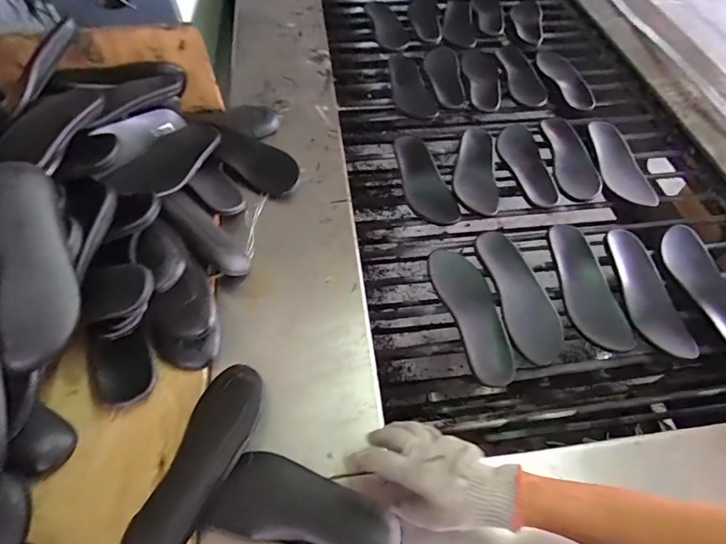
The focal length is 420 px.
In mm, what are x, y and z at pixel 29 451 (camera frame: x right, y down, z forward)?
(-399, 215, 511)

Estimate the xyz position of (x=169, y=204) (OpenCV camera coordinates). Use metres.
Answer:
(-0.320, -0.111, 0.706)

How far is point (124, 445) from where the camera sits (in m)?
0.543

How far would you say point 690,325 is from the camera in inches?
27.83

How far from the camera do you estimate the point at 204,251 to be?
66.0 cm

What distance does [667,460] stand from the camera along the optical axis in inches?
21.37

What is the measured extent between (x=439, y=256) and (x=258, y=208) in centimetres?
33.8

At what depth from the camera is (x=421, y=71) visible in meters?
1.039

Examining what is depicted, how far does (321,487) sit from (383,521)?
0.086 m

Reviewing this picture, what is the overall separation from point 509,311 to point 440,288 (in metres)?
0.121

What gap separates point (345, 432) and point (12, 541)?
0.376 m

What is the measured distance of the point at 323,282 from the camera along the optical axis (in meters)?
0.695

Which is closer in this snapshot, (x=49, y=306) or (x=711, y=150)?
(x=49, y=306)

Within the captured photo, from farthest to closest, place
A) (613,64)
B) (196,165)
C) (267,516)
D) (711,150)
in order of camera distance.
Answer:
1. (613,64)
2. (711,150)
3. (196,165)
4. (267,516)

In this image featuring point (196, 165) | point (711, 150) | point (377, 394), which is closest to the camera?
point (377, 394)

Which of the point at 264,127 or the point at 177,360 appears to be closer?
the point at 177,360

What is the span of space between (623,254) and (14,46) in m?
1.152

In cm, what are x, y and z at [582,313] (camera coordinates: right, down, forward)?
(35.9, 6.8, 67.4)

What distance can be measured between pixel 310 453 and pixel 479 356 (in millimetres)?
284

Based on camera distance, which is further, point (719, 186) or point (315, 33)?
point (315, 33)

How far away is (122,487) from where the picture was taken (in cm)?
52.1

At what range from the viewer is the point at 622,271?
2.486 ft

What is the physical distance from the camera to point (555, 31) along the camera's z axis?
3.658ft
